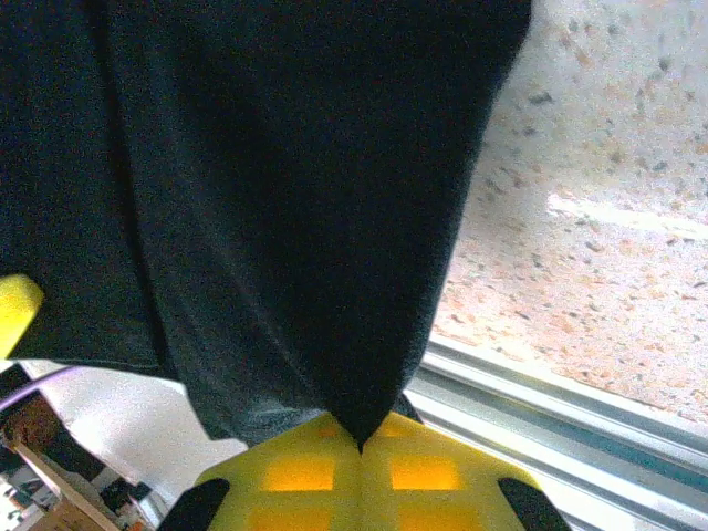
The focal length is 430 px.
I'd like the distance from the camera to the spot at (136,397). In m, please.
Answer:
It's about 0.477 metres away.
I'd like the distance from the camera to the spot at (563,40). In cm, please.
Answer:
Somewhere near 10.6 centimetres.
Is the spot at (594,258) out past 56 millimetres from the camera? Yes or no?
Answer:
Yes
